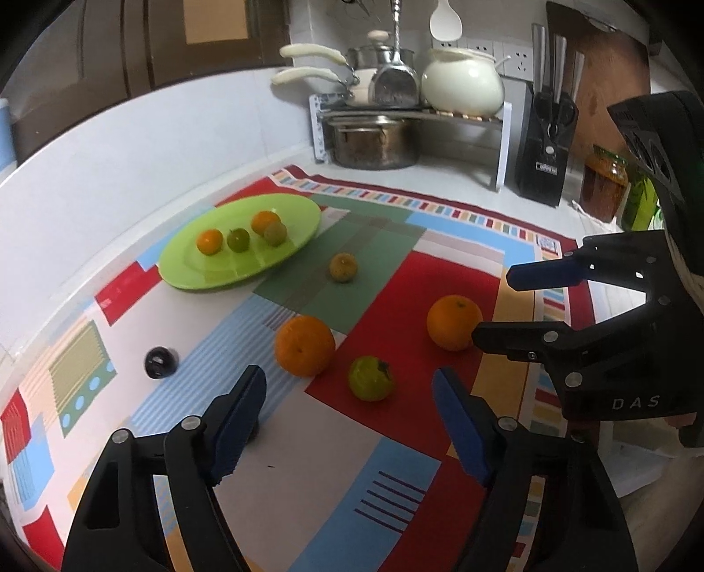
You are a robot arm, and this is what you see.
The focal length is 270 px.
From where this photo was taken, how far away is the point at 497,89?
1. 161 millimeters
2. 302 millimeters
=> 2. 302 millimeters
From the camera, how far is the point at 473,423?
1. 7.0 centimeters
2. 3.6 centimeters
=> 1. 7.0 centimeters
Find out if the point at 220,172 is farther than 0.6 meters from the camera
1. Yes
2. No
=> 2. No
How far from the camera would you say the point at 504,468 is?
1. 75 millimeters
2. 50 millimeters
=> 2. 50 millimeters
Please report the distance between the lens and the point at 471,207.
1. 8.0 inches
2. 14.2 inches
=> 2. 14.2 inches
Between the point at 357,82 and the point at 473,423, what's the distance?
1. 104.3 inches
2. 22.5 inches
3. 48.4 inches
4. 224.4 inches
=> 2. 22.5 inches
